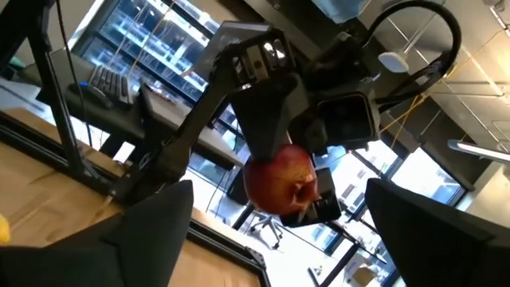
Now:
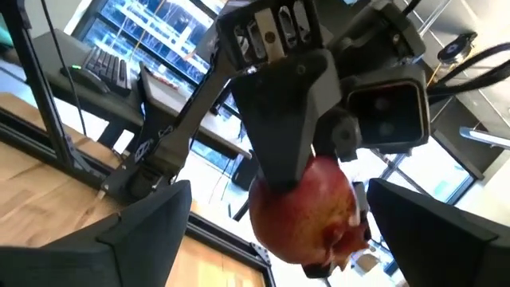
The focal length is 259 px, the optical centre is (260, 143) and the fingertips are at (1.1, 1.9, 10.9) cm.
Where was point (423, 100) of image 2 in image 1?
[369, 107]
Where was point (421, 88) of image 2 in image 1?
[366, 98]
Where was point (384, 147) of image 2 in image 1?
[347, 144]
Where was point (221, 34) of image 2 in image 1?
[221, 60]
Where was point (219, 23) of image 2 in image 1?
[220, 54]
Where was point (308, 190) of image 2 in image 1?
[280, 163]
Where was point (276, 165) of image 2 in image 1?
[259, 148]
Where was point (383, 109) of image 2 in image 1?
[342, 114]
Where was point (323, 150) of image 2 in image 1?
[296, 142]
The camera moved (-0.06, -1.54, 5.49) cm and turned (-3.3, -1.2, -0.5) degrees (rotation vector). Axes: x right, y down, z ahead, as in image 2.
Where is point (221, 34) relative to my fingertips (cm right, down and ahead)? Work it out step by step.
In image 1: (221, 60)
Lens distortion: small
With the camera's turn undone = (221, 60) rotated by (3.3, 1.2, 0.5) degrees = (227, 43)
Disparity in y = 43 - 34 = 9 px, too small to triangulate
Depth ≈ 15.1 cm
Right of the camera = (x - centre x) × depth / focal length = (221 - 260) × 15.1 / 259 = -2.3 cm
Down from the camera = (y - centre y) × depth / focal length = (34 - 143) × 15.1 / 259 = -6.4 cm
Offset = (right, down, depth) - fingertips = (-2.3, -6.4, 15.1) - (1.1, 1.9, 10.9) = (-3.4, -8.3, 4.2) cm
Would closing now pinch that exact spot? no
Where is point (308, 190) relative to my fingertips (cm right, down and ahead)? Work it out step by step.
In image 1: (280, 163)
Lens distortion: small
With the camera's turn undone = (280, 163) rotated by (3.3, 1.2, 0.5) degrees = (285, 148)
Disparity in y = 148 - 190 = -42 px
Pixels from centre = 148 - 143 = 5 px
Depth = (focal length × move down - pixels from centre × move ahead) / disparity = (259 × (-1.54) - 5 × 5.49) / (-42) = (-398.86 - 27.45) / (-42) = -426.31 / (-42) = 10.2 cm
Right of the camera = (x - centre x) × depth / focal length = (308 - 260) × 10.2 / 259 = 1.9 cm
Down from the camera = (y - centre y) × depth / focal length = (190 - 143) × 10.2 / 259 = 1.9 cm
Offset = (right, down, depth) - fingertips = (1.9, 1.9, 10.2) - (1.1, 1.9, 10.9) = (0.8, 0.0, -0.7) cm
Would closing now pinch that exact spot? yes
